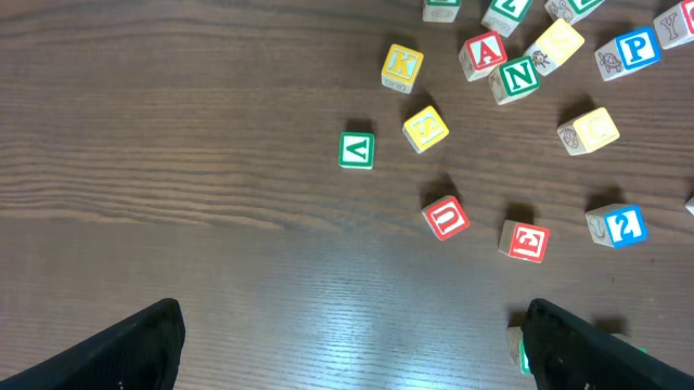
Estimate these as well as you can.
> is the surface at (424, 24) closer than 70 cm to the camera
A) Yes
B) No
A
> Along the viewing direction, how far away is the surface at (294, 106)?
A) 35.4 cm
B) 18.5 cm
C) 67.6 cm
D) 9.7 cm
A
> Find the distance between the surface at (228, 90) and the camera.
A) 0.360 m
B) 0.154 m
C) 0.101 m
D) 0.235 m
A
